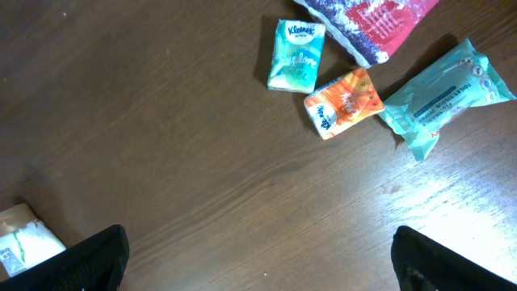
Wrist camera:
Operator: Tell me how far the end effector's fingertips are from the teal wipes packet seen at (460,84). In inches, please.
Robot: Looks like 11.5 in.
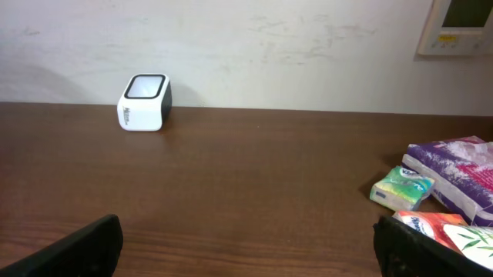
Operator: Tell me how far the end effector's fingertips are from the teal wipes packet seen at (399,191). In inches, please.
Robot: Looks like 11.7 in.
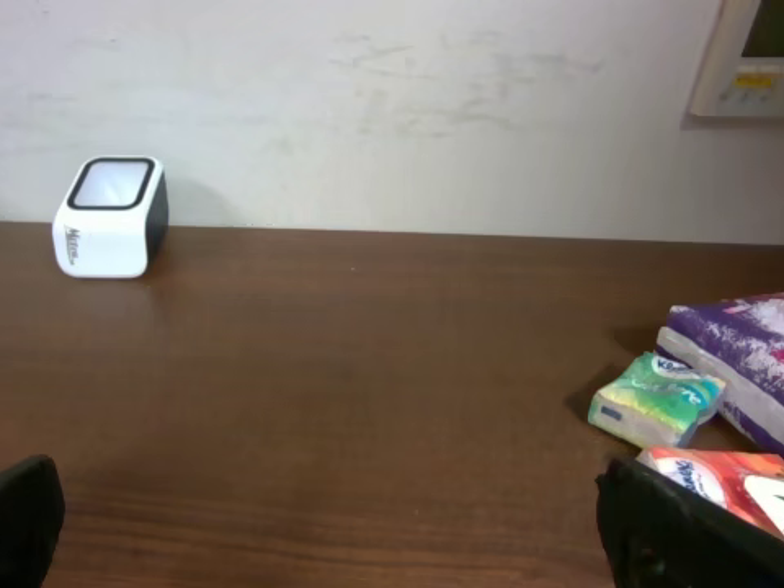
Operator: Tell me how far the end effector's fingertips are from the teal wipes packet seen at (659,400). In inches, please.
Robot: Looks like 12.0 in.
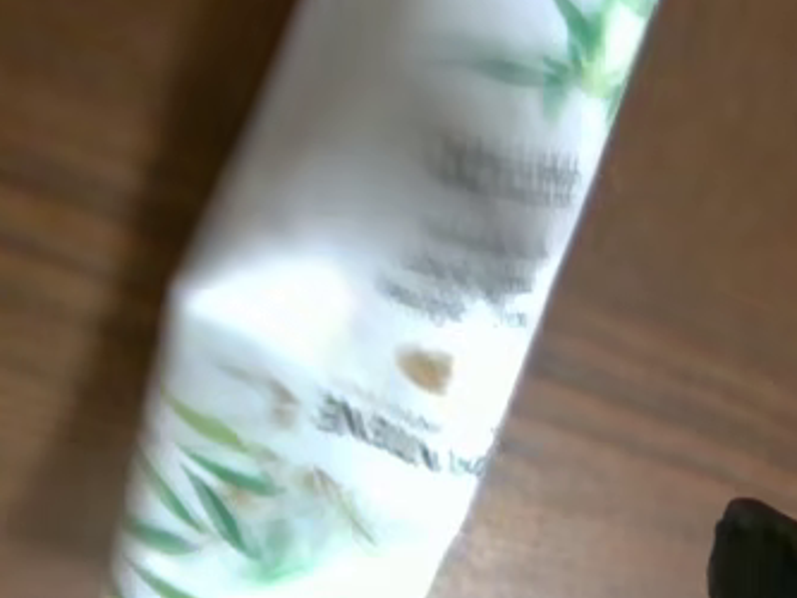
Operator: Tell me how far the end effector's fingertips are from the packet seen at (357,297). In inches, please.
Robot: Looks like 1.6 in.
